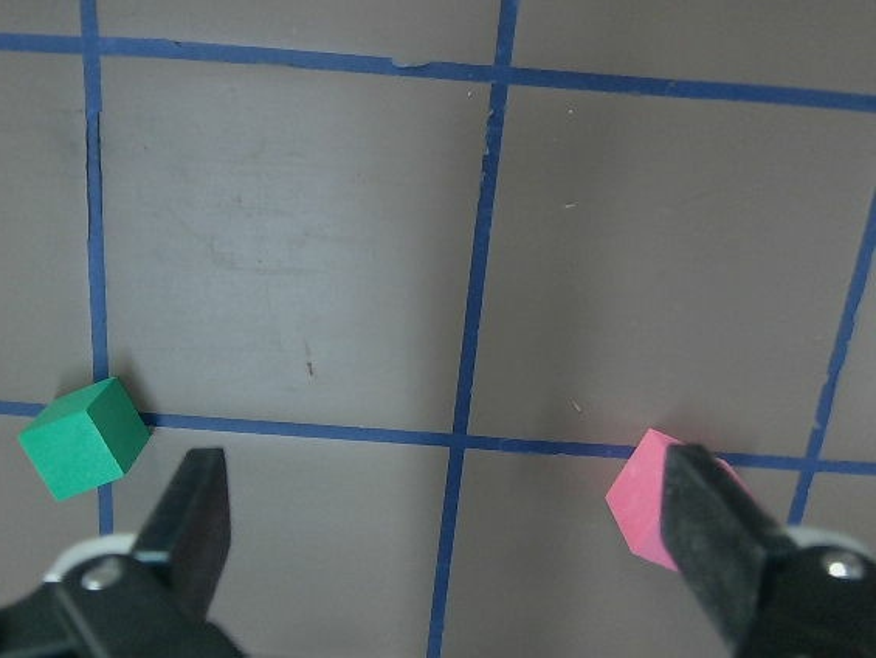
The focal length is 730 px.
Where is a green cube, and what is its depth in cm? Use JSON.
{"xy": [81, 444], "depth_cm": 43.4}
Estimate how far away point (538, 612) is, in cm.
52.5
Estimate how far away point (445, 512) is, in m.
0.502
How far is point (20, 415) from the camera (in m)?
0.483
